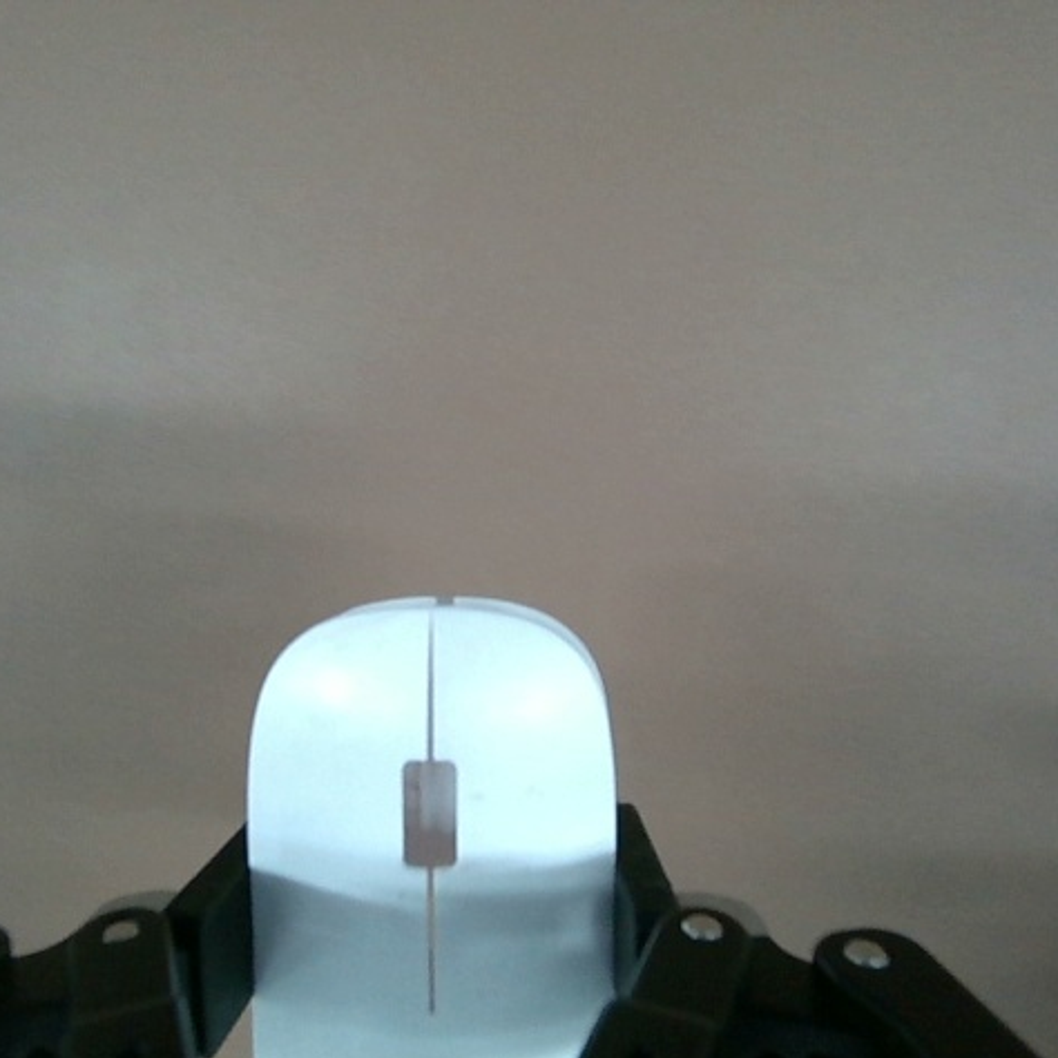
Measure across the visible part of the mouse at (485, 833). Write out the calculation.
Actual size ≈ 5.7 cm
Endpoints: (248, 833), (614, 833)
Size in pixels = 614 − 248 = 366 px
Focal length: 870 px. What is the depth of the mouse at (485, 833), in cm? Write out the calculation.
Distance = focal length × actual size / size in pixels = 870 × 5.7 / 366 = 13.5 cm
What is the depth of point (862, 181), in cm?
29.2
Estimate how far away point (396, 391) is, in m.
0.316
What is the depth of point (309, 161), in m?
0.307
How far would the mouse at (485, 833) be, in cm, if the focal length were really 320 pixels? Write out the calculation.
Distance = focal length × actual size / size in pixels = 320 × 5.7 / 366 = 5.0 cm
